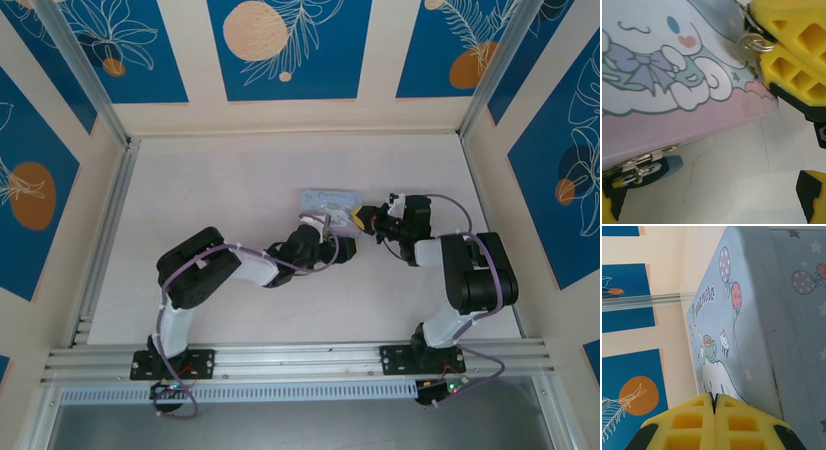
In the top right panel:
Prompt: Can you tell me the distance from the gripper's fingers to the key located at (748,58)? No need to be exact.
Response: 7 cm

